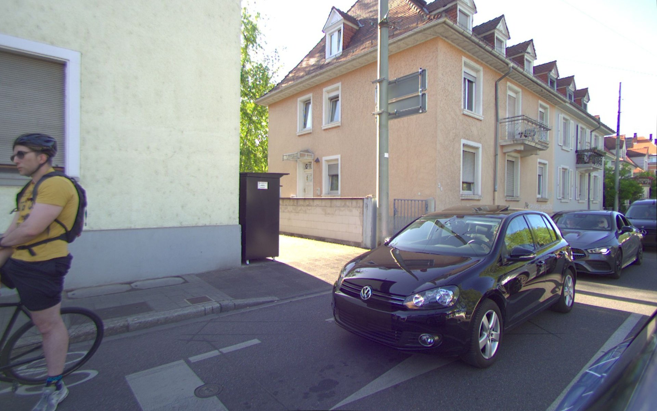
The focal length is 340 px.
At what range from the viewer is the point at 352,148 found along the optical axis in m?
15.4

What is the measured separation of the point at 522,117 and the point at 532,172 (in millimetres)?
4457

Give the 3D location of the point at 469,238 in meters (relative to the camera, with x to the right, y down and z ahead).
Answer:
(2.19, 0.53, 5.10)

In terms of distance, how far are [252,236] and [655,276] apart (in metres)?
8.55

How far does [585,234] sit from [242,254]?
7.47 metres

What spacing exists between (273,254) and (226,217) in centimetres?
147

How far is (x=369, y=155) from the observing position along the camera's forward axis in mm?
14602

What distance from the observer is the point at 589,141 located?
2492 centimetres

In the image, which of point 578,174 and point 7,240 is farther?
point 578,174

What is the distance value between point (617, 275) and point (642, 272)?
3.54ft

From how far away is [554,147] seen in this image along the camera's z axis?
20115mm

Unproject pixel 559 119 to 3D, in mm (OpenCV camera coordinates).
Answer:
(14375, -4818, 20688)

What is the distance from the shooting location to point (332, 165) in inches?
659

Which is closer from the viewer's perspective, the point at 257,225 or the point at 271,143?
the point at 257,225

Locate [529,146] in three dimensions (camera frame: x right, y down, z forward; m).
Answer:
(9.95, -2.58, 16.44)

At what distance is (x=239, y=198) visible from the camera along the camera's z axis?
23.7 ft

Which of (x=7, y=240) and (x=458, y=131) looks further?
(x=458, y=131)

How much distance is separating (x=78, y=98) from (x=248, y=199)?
134 inches

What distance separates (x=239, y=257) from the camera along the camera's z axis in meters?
7.85

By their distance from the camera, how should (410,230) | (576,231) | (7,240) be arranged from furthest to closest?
(576,231)
(410,230)
(7,240)

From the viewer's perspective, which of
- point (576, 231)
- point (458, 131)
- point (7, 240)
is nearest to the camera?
point (7, 240)

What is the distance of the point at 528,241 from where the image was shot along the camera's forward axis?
4.39 metres

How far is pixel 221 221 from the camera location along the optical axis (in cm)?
699
